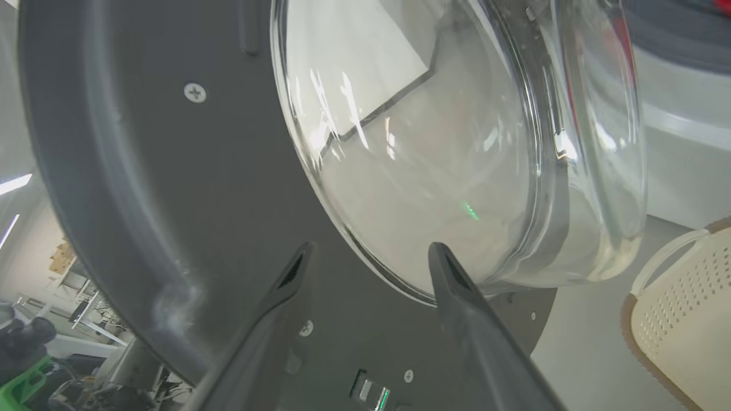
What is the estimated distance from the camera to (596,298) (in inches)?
19.74

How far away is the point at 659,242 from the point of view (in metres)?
0.473

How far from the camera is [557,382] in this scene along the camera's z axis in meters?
0.469

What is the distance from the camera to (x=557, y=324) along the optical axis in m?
0.524

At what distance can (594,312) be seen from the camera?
1.606 ft

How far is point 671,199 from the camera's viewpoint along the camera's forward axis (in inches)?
16.10
